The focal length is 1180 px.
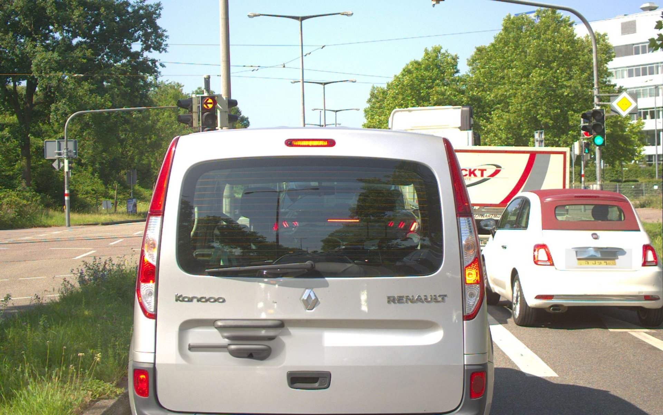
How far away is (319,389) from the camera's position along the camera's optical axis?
5.32 metres

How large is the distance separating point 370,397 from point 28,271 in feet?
63.4

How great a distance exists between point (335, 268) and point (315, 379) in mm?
505

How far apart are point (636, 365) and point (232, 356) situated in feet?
18.5

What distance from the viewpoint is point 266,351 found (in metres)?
5.39

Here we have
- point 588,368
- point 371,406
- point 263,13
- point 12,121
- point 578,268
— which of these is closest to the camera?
point 371,406

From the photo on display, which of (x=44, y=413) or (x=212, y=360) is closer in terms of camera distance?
(x=212, y=360)

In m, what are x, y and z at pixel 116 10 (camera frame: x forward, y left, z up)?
(72.88, 13.10, 11.76)

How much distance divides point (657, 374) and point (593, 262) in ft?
9.43

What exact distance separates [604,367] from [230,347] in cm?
560

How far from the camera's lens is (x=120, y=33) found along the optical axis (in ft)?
241

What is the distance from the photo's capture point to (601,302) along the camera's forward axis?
1222 centimetres

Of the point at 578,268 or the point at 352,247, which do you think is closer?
the point at 352,247

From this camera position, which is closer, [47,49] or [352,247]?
[352,247]

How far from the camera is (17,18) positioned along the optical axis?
72172 millimetres

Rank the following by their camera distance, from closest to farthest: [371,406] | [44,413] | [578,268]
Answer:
[371,406] < [44,413] < [578,268]

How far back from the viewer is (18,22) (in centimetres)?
7229

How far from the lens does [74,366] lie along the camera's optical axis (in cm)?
844

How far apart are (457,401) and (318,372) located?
0.64 meters

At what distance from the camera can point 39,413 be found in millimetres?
6579

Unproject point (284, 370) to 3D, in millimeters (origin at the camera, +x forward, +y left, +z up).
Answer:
(5569, 210, -780)

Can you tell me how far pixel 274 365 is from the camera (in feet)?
18.1

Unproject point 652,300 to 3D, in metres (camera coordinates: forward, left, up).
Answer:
(12.27, -3.35, -1.00)
